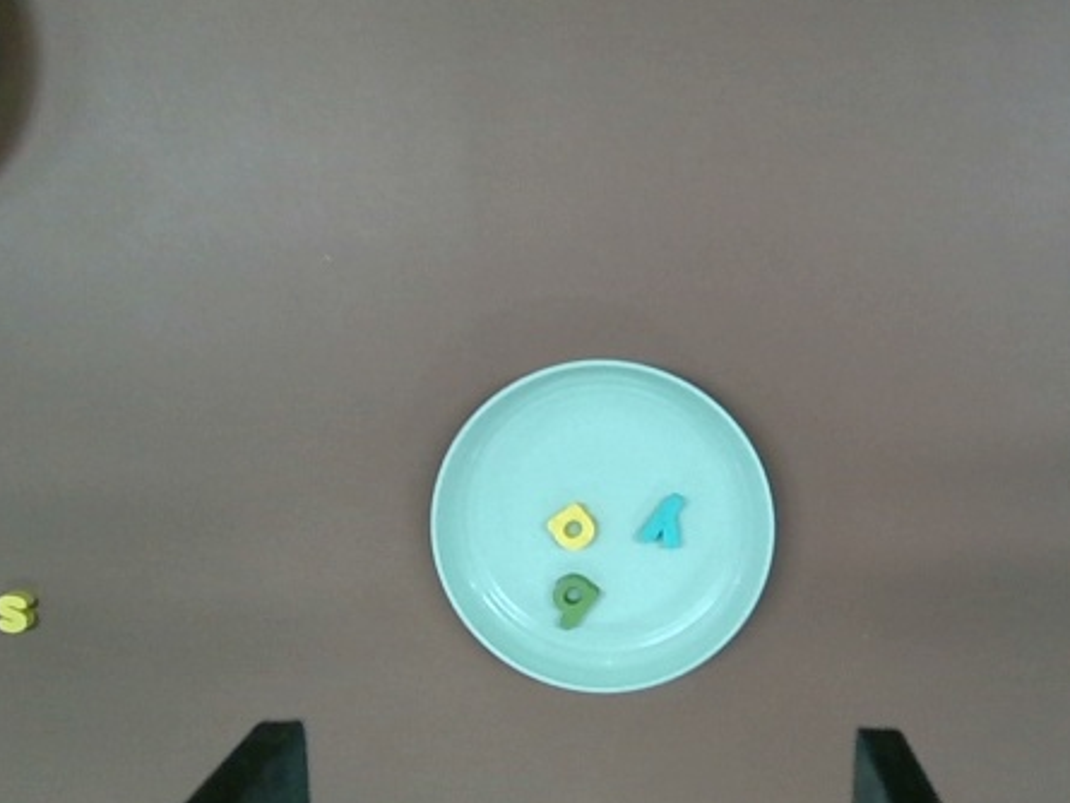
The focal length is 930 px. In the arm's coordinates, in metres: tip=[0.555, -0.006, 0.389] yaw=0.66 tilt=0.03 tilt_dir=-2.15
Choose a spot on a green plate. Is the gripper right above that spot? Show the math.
Green plate: at (604, 436)
Spot straight below the gripper: (645, 428)
Offset right in the image ≈ -0.024 m
Offset up in the image ≈ -0.004 m
Image right, in the arm's axes = (cos(yaw), sin(yaw)) = (cos(0.66), sin(0.66)) = (0.790, 0.613)
Image up, in the arm's axes = (-sin(yaw), cos(yaw)) = (-0.613, 0.790)
Move = offset right * image right + offset up * image up = -0.024 * (0.790, 0.613) + (-0.004) * (-0.613, 0.790) = (-0.017, -0.018) m
New position = tip + move = (0.555, -0.006) + (-0.017, -0.018) = (0.538, -0.024) m
Distance to move = sqrt((-0.017)^2 + (-0.018)^2) = 0.025 m
Lined up (within 0.02 m)? 0.025 >= 0.02, so no
